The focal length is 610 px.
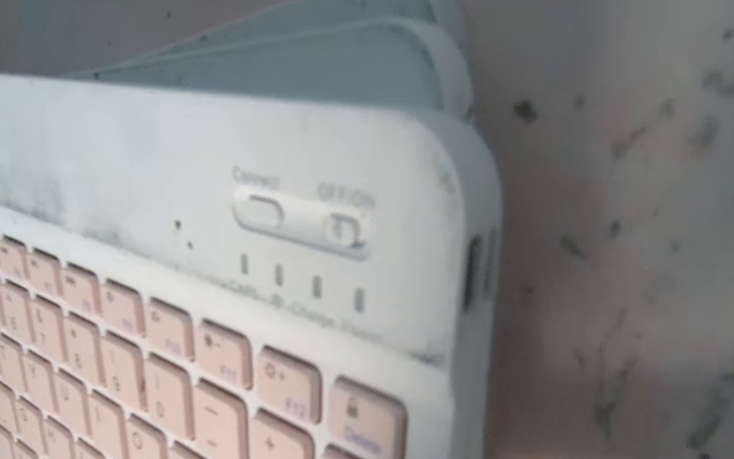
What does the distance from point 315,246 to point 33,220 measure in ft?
0.299

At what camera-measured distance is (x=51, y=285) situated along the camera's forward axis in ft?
0.487

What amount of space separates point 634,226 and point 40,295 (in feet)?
0.450

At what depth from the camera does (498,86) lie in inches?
3.85

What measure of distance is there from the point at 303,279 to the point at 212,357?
3.0 centimetres

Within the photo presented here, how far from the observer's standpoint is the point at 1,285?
0.167 metres

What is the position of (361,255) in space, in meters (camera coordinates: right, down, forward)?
(-0.001, 0.004, 0.085)

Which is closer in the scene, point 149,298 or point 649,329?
point 649,329

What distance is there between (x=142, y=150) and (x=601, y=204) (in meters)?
0.077

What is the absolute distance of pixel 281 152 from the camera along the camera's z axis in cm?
9.2

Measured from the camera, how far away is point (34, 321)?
15.8 centimetres

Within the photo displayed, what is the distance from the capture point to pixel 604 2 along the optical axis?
0.087m

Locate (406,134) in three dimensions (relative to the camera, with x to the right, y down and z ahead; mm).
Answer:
(5, -10, 79)

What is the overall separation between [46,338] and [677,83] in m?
0.148

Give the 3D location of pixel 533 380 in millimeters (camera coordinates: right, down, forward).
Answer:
(27, 23, 98)

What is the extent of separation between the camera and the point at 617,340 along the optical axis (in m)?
0.089

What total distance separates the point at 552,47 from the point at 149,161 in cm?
6.9

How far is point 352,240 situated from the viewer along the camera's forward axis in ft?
0.280

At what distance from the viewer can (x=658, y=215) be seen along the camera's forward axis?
0.085 metres
